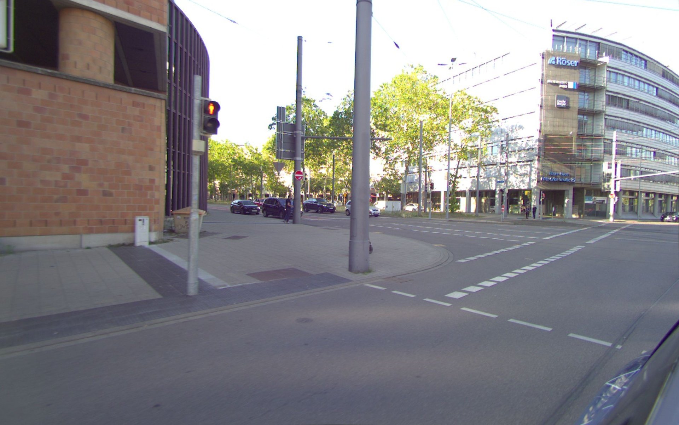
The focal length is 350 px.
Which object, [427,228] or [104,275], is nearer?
[104,275]

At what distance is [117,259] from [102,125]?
413 cm

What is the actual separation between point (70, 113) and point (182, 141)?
11.8 m

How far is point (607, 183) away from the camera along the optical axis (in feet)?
158

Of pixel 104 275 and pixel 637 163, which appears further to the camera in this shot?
pixel 637 163

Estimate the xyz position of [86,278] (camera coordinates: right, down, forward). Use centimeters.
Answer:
(-461, 125, 650)

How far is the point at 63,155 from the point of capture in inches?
368

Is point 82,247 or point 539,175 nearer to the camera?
point 82,247

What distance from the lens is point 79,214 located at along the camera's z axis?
963 cm

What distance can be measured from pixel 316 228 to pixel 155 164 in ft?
29.9

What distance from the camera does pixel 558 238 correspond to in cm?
1584

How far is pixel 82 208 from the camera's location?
9.67 meters

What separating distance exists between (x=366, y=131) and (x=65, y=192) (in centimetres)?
816

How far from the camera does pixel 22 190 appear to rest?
8.82 meters

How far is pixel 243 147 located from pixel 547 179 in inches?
1857

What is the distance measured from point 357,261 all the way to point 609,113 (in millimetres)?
57370

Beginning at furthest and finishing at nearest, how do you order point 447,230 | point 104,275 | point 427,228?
point 427,228
point 447,230
point 104,275

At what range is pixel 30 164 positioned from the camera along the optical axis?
891 centimetres

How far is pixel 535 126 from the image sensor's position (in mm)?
48645

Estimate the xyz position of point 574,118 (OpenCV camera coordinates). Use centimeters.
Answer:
(3219, -1156, 4717)

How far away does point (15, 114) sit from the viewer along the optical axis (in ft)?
28.5

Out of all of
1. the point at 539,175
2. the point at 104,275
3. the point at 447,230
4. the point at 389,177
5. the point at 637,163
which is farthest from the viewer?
the point at 389,177

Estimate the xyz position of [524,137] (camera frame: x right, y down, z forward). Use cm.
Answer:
(2703, -964, 5001)
